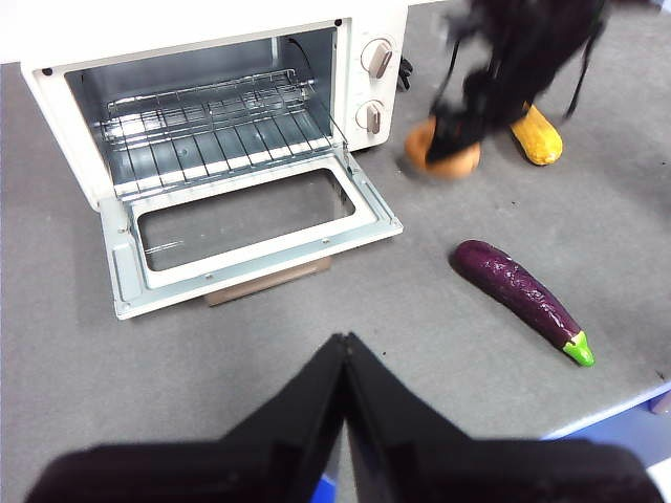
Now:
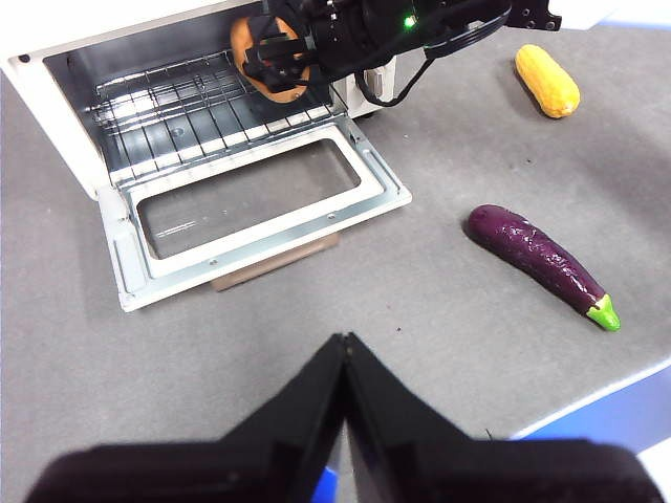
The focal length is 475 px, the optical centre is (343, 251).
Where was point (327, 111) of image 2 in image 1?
[327, 143]
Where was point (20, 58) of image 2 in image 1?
[43, 71]
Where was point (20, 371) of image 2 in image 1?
[7, 373]
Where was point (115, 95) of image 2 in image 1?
[125, 113]
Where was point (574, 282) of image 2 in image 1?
[551, 317]
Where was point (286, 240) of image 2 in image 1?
[280, 260]
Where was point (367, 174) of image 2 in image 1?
[361, 204]
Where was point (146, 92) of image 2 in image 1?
[154, 113]
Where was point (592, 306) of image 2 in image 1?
[568, 341]
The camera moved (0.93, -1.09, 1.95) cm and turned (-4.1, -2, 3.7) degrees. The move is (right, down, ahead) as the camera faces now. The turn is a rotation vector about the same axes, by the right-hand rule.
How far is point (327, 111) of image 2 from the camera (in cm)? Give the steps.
In image 1: (327, 143)
Lens distortion: small
Without the rotation = (327, 143) rotated by (4.1, 2, -3.7) degrees = (335, 107)
Disparity in x = 335 - 327 = 8 px, too small to triangulate
Estimated depth ≈ 56.0 cm
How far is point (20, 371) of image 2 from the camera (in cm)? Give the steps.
In image 1: (7, 373)
Lens distortion: small
Without the rotation = (7, 373) rotated by (4.1, 2, -3.7) degrees = (44, 355)
Disparity in x = 44 - 20 = 24 px
Pixels from centre = 44 - 343 = -299 px
Depth = (focal length · move right - pixels from centre · move ahead) / disparity = (475 · 0.93 - (-299) · 1.95) / 24 = (441.75 - (-583.05)) / 24 = 1024.8 / 24 = 42.7 cm
